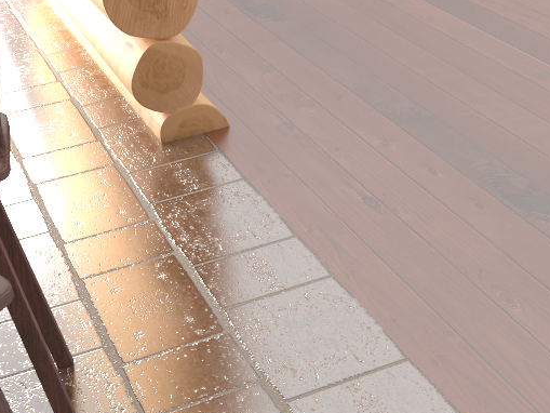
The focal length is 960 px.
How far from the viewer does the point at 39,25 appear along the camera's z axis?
19.3 ft

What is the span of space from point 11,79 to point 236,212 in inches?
78.9

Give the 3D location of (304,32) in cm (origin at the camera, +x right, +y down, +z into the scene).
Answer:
(16, -96, 540)

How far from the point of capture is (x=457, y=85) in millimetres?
4619

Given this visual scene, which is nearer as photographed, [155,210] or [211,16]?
[155,210]

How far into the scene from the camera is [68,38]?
563 cm

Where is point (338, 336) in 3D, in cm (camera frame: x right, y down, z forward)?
(20, 41, 301)

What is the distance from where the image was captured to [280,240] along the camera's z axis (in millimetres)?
3537

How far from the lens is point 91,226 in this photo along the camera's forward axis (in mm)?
3730

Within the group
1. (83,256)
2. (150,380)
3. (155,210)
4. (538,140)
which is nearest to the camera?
(150,380)

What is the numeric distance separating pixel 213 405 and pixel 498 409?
0.82 metres

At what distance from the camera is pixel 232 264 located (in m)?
3.42

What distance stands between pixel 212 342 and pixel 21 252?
0.68 meters

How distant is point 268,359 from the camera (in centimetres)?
294

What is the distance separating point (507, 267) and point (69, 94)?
101 inches

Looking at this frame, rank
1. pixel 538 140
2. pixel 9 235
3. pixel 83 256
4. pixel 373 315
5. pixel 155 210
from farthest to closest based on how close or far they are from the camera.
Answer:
pixel 538 140, pixel 155 210, pixel 83 256, pixel 373 315, pixel 9 235

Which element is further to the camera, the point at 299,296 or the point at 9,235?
the point at 299,296

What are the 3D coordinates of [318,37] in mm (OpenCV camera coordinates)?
(236, -922, 5326)

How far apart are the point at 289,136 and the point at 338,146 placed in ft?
0.82

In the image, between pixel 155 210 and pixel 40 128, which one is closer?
pixel 155 210

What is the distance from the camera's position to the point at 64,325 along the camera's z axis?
3.17 meters

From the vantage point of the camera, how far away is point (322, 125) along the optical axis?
4351 millimetres

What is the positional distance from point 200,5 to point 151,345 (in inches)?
132
